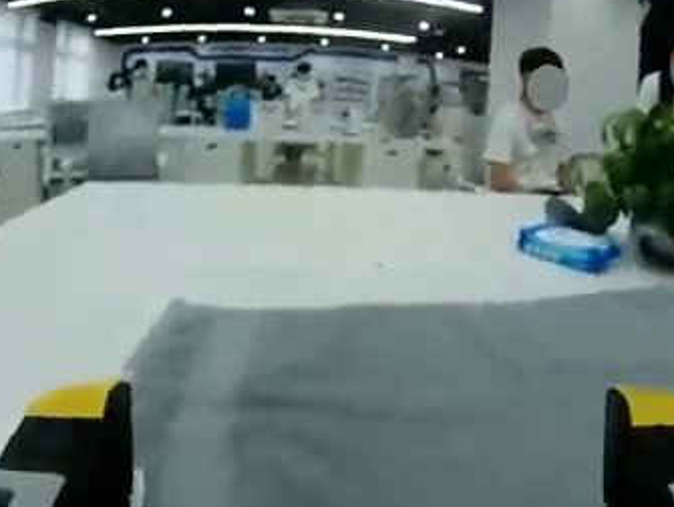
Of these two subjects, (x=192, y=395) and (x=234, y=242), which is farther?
(x=234, y=242)

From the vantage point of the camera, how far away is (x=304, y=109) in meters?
3.437

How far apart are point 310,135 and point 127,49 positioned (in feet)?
13.775

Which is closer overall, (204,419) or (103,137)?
(204,419)

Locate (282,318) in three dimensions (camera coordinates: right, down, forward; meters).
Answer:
(-0.056, 0.067, 0.434)

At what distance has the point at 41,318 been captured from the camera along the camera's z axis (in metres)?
0.367

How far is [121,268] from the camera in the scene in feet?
1.695

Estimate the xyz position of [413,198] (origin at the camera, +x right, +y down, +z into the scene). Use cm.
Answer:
(19.3, -13.9, 106.4)

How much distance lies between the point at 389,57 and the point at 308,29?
118.7 cm

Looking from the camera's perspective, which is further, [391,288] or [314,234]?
[314,234]

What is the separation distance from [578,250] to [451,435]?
0.467 metres

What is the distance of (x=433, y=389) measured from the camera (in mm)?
327

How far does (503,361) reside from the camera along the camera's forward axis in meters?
0.365

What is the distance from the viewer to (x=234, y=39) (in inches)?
208.74

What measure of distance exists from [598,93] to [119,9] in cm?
629.3

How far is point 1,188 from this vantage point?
2.358 meters

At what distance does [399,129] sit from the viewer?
11.706 feet

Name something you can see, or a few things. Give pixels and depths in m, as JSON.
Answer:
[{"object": "broad white table", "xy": [107, 260], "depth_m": 0.540}, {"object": "grey rectangular cloth towel", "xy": [449, 441], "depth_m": 0.267}, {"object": "flat blue packet", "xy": [570, 246], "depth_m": 0.615}]
